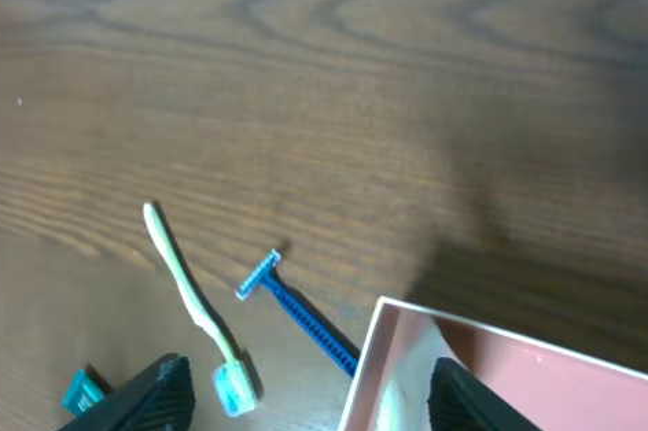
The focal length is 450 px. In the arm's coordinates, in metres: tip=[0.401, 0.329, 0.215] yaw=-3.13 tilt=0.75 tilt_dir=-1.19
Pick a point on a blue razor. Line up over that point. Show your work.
Blue razor: at (261, 277)
Going straight down, the gripper lands at: (410, 363)
Error right in the image: about -0.106 m
Error up in the image: about 0.060 m
Image right, in the arm's axes = (cos(yaw), sin(yaw)) = (cos(-3.13), sin(-3.13)) = (-1.000, -0.012)
Image up, in the arm's axes = (-sin(yaw), cos(yaw)) = (0.012, -1.000)
Move = error right * image right + error up * image up = -0.106 * (-1.000, -0.012) + 0.060 * (0.012, -1.000) = (0.107, -0.059) m
Goal = tip + move = (0.401, 0.329) + (0.107, -0.059) = (0.508, 0.270) m
Length of the move = sqrt(0.107^2 + (-0.059)^2) = 0.122 m
Lined up before moving (within 0.02 m)? 0.122 >= 0.02, so no
